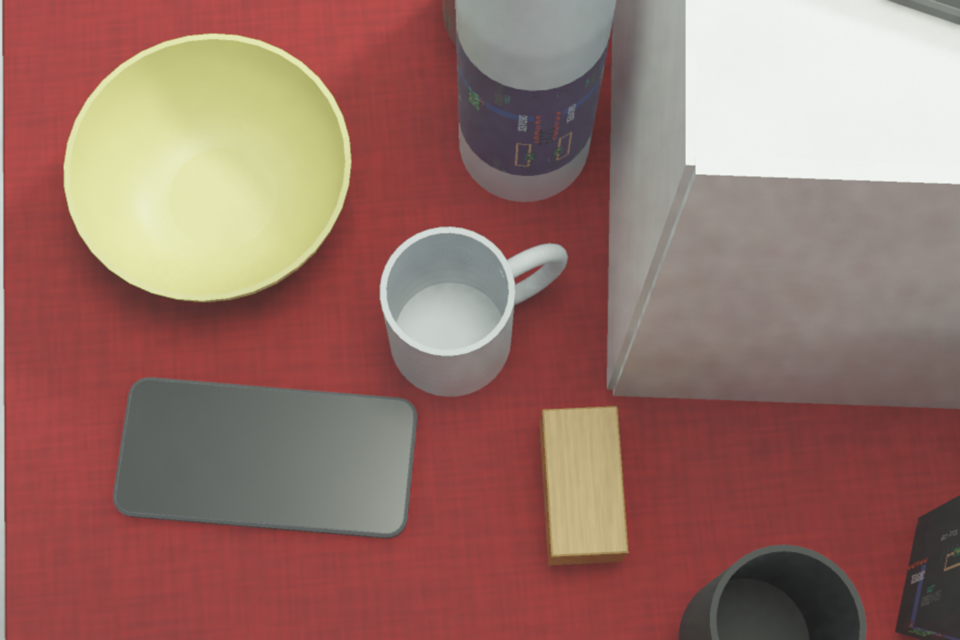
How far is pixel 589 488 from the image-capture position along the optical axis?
0.782 metres

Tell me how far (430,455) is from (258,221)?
0.168 m

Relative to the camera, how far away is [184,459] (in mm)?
816

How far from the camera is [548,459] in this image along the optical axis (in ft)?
2.579

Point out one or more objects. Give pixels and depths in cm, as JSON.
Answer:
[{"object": "bowl", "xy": [207, 167], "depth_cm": 86.8}, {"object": "phone", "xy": [266, 457], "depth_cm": 81.6}]

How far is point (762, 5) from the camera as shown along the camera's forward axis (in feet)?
1.767

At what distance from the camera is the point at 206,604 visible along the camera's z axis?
0.802m

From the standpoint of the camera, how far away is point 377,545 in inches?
31.93

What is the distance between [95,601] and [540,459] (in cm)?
25.1

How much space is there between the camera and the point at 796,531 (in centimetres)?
81.4

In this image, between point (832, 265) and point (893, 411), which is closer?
point (832, 265)

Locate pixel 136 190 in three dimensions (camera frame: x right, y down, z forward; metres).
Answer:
(-0.196, -0.074, 0.857)

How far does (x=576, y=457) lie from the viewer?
786mm

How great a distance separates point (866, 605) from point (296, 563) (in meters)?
0.306

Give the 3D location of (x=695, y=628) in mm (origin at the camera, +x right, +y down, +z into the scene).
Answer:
(105, 151, 735)

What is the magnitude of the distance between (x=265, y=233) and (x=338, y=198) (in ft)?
0.214

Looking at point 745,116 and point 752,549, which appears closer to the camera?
point 745,116
